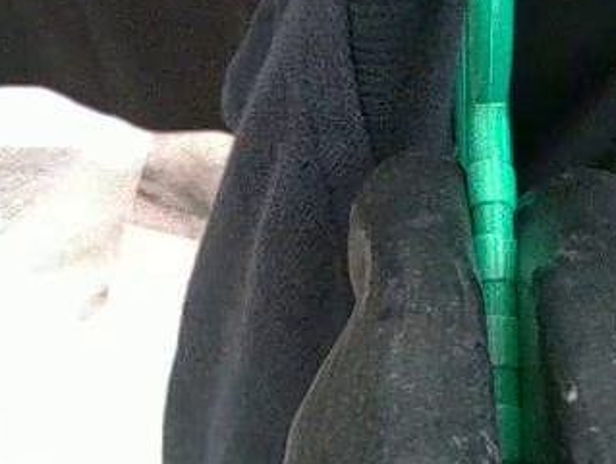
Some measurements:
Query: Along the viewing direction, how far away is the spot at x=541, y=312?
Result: 2.7 inches.
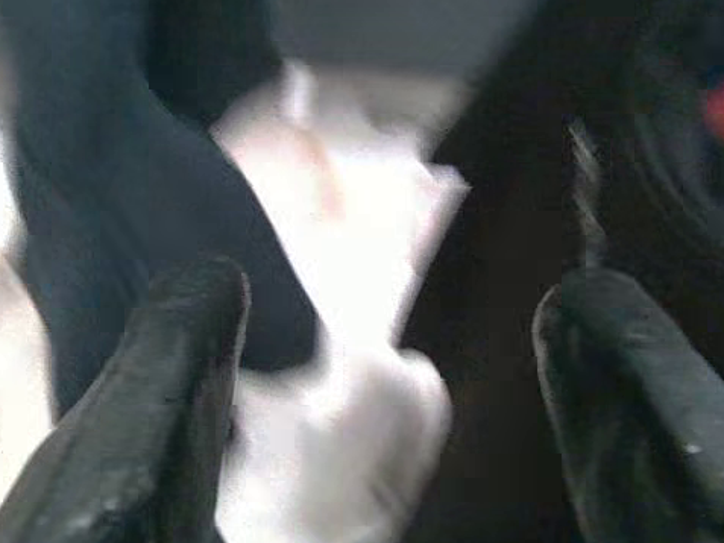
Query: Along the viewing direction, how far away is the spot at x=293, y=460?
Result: 31.9 inches.
